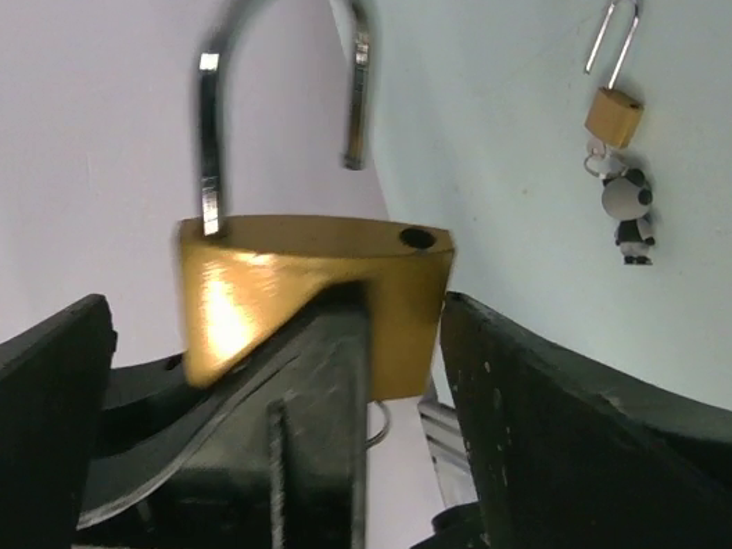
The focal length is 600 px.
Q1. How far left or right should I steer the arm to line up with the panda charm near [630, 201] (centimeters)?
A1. It comes to 20.6 centimeters right.

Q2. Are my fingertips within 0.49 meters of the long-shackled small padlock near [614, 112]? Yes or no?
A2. Yes.

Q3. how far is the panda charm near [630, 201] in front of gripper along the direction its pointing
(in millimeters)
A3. 156 millimeters along the approach axis.

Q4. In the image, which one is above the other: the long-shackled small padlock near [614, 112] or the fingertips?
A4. The long-shackled small padlock near [614, 112] appears above the fingertips in the image.

